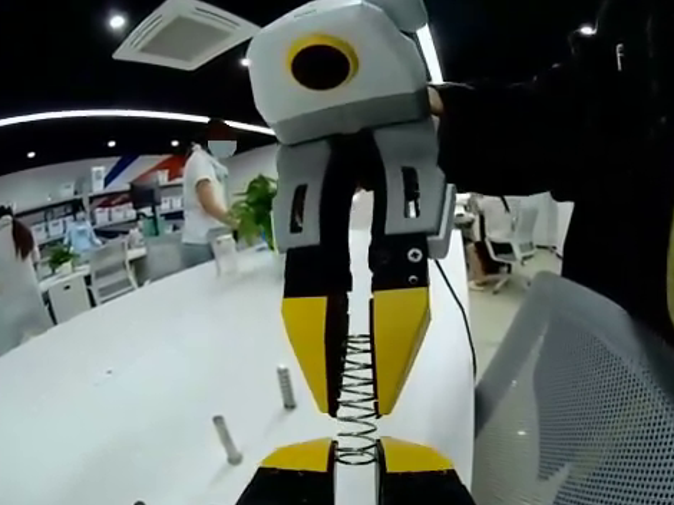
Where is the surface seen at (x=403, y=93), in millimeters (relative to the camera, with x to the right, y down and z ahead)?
(27, -71, 118)

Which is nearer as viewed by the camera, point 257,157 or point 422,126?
point 422,126

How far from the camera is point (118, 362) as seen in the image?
45.2 cm

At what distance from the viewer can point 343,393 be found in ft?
0.36

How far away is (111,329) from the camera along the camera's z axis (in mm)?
627

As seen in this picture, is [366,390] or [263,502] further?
[366,390]

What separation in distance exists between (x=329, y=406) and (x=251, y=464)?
21.1 centimetres

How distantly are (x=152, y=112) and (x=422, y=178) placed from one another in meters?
4.76

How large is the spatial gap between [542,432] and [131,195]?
4.66 m

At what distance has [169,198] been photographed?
211.30 inches

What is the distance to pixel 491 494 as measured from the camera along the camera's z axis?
169 millimetres

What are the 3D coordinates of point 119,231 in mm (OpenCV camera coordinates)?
(-3703, -506, 4216)

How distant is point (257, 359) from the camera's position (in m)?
0.45

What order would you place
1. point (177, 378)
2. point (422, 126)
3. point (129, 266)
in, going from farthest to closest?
1. point (129, 266)
2. point (177, 378)
3. point (422, 126)

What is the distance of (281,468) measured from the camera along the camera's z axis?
71 mm

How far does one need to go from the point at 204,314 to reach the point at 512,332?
65.3 cm

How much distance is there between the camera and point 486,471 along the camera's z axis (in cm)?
20.0

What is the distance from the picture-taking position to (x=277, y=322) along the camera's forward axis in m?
0.60

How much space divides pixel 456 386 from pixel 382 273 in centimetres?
30.2

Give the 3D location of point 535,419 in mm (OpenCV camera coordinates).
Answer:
(175, 142, 195)

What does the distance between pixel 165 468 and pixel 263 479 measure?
0.27m

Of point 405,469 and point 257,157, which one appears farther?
point 257,157

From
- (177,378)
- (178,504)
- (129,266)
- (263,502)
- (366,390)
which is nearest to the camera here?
(263,502)
